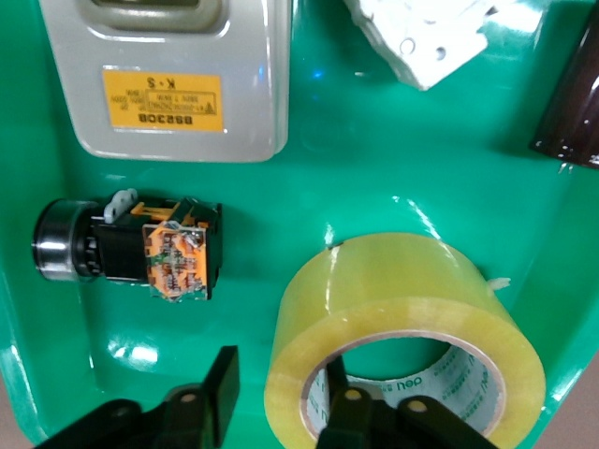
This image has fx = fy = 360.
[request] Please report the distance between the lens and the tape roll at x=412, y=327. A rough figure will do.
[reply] 127 mm.
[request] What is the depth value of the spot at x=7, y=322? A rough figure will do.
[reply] 153 mm.
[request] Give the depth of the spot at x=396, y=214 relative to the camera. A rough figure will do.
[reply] 159 mm.
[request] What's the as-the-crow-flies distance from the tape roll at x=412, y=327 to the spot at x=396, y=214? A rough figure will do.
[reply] 52 mm.
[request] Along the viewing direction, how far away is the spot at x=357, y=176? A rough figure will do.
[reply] 152 mm.
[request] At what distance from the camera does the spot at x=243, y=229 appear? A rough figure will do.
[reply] 165 mm.
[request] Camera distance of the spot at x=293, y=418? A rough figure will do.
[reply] 149 mm.
